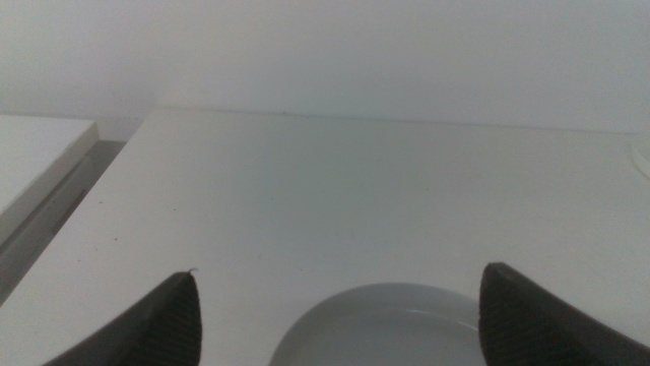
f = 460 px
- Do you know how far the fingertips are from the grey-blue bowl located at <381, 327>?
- My estimate: 21.9 cm.
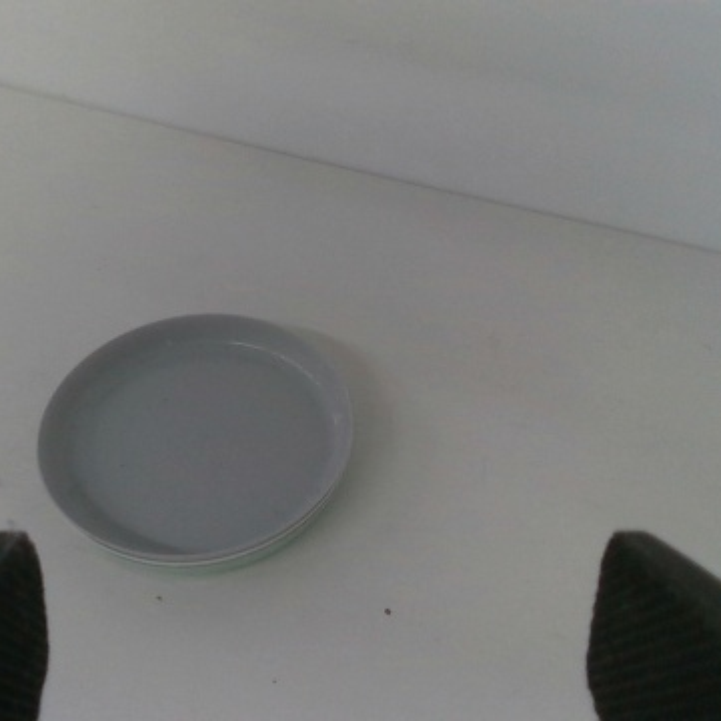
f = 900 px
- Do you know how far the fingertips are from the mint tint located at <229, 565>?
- My estimate: 38.9 cm.
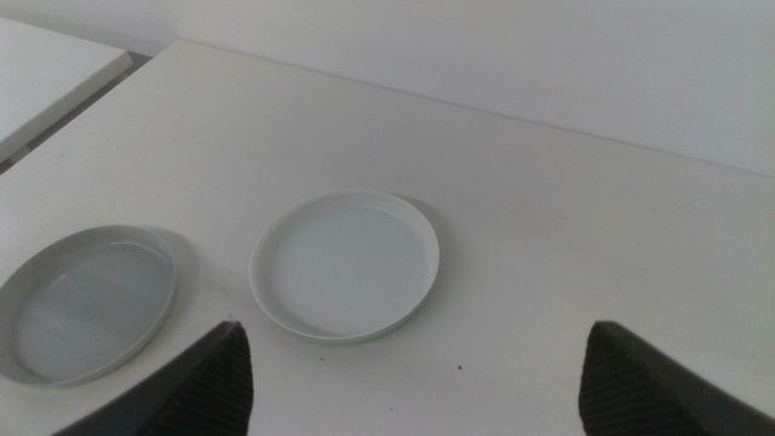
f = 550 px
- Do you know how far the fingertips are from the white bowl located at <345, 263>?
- My estimate: 44.2 cm.
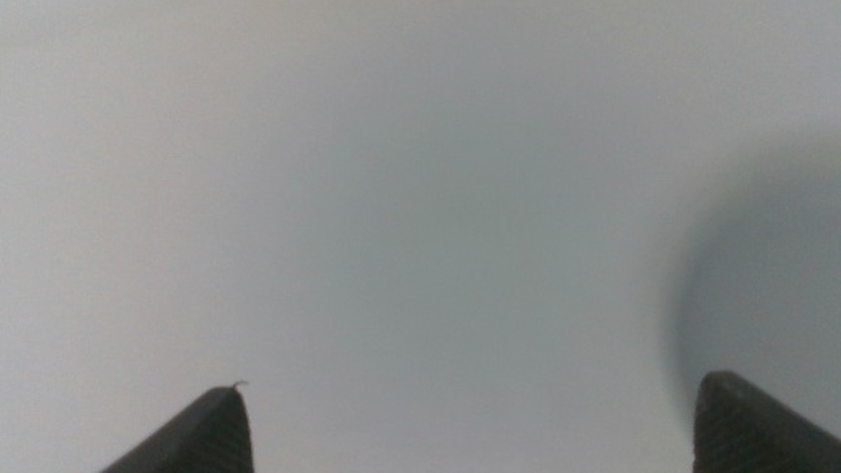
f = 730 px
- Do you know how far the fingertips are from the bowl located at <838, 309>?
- My estimate: 30.9 cm.
